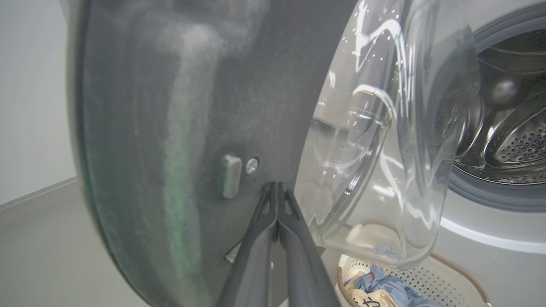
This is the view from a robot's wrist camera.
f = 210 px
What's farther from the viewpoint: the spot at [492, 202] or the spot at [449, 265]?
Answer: the spot at [449, 265]
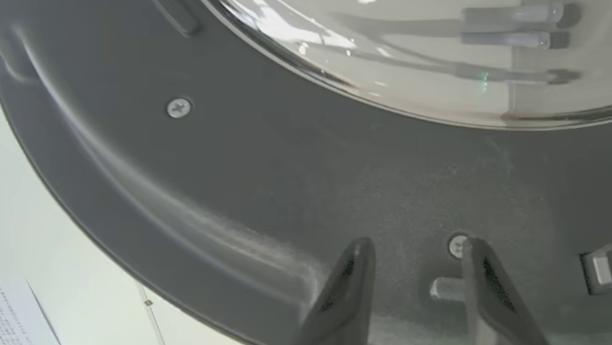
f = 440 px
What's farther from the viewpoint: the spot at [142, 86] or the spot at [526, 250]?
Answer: the spot at [142, 86]
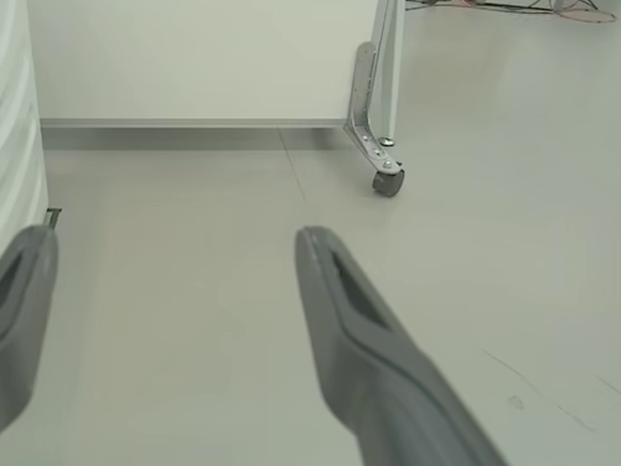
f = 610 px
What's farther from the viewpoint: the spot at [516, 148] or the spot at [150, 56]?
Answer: the spot at [516, 148]
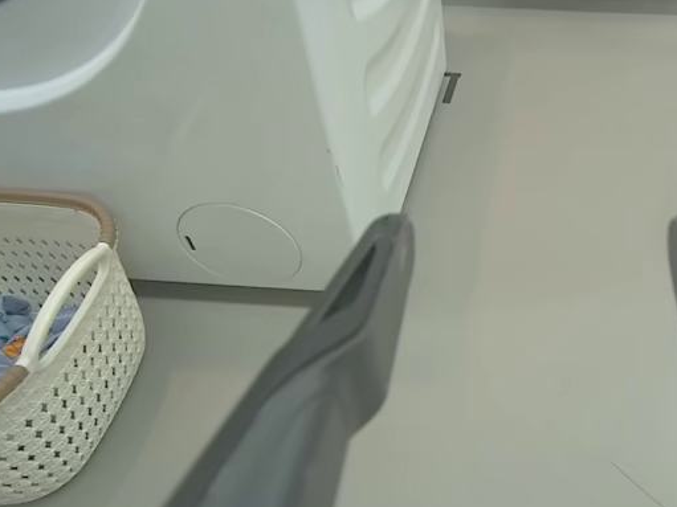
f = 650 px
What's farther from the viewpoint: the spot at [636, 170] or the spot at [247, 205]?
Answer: the spot at [636, 170]
